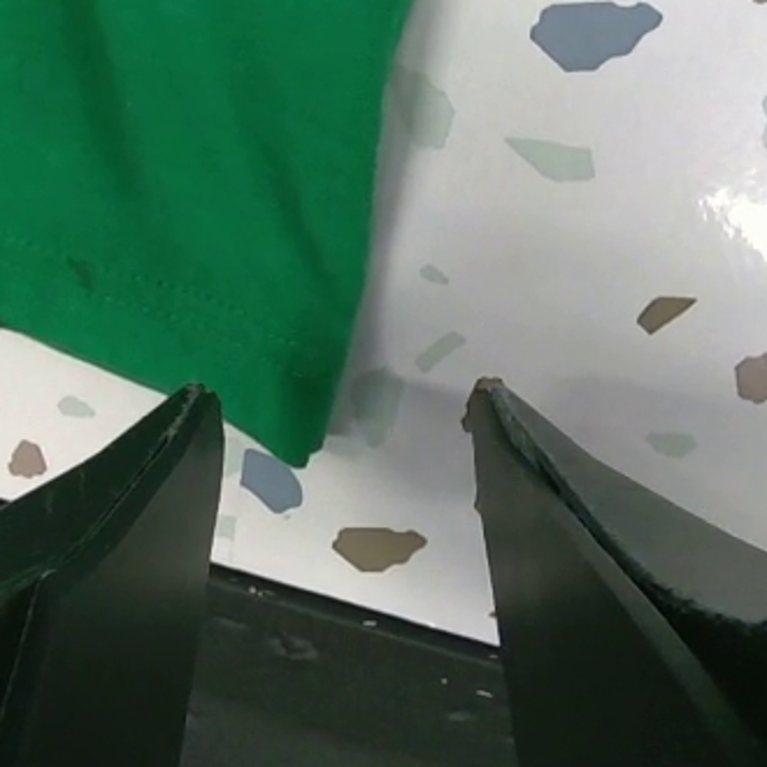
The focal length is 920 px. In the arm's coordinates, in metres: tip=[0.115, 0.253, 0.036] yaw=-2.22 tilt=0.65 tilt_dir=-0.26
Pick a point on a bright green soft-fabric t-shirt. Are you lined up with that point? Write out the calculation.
Bright green soft-fabric t-shirt: pixel (22, 12)
Spot straight below the gripper: (386, 355)
Error right in the picture ≈ -0.060 m
Error up in the picture ≈ 0.062 m
Picture right, in the arm's axes = (cos(yaw), sin(yaw)) = (cos(-2.22), sin(-2.22)) = (-0.605, -0.797)
Picture up, in the arm's axes = (-sin(yaw), cos(yaw)) = (0.797, -0.605)
Move = error right · picture right + error up · picture up = -0.060 · (-0.605, -0.797) + 0.062 · (0.797, -0.605) = (0.086, 0.010) m
New position = tip + move = (0.115, 0.253) + (0.086, 0.010) = (0.201, 0.263) m
Distance to move = √(0.086² + 0.010²) = 0.087 m
Lined up (within 0.02 m)? 0.087 ≥ 0.02, so no
